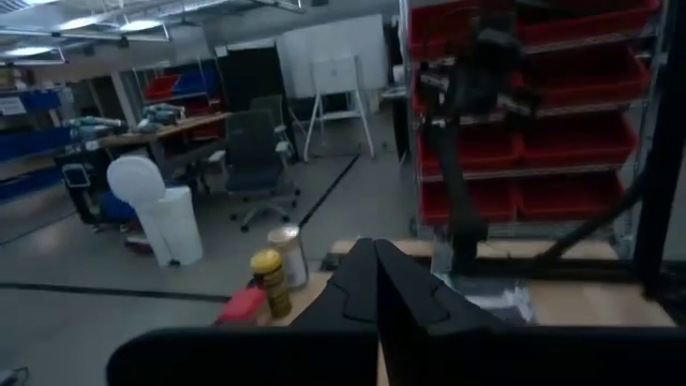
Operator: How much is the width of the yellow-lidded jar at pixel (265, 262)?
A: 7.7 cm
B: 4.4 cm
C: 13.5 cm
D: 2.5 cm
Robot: B
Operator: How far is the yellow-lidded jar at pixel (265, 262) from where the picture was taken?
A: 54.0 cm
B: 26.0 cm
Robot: A
